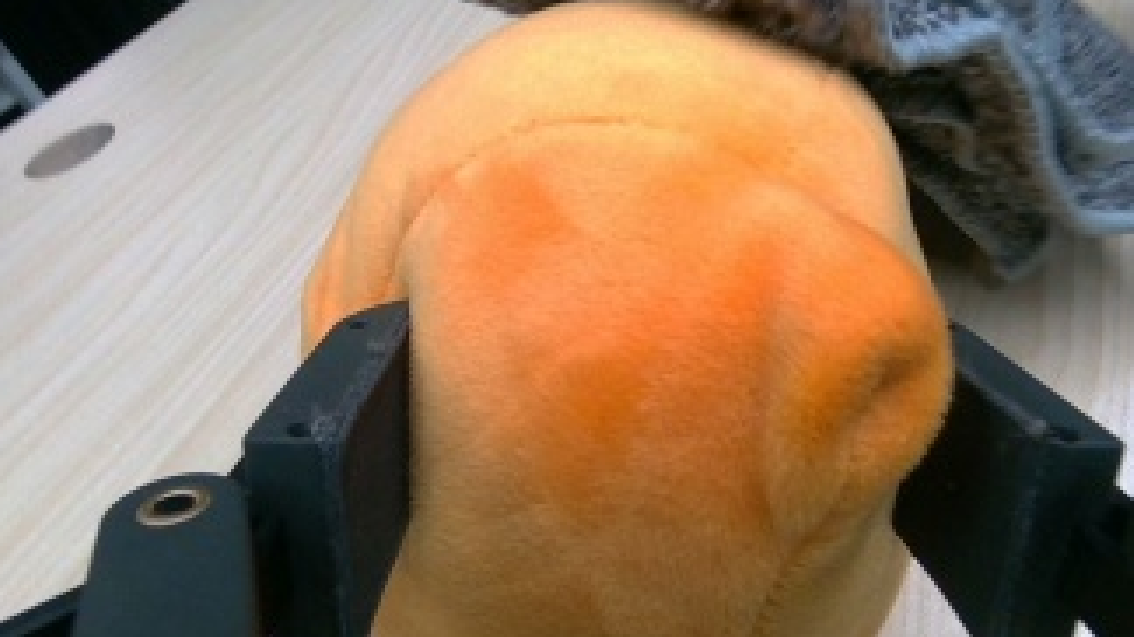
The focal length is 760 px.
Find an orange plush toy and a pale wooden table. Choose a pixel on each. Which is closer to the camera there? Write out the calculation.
Orange plush toy: pixel (628, 358), depth ≈ 7.3 cm
Pale wooden table: pixel (47, 344), depth ≈ 28.2 cm
Compare the depths: 7.3 < 28.2
Closer: orange plush toy
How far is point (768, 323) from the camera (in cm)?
7.2
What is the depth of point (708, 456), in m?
0.07
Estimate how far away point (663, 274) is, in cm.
7.5
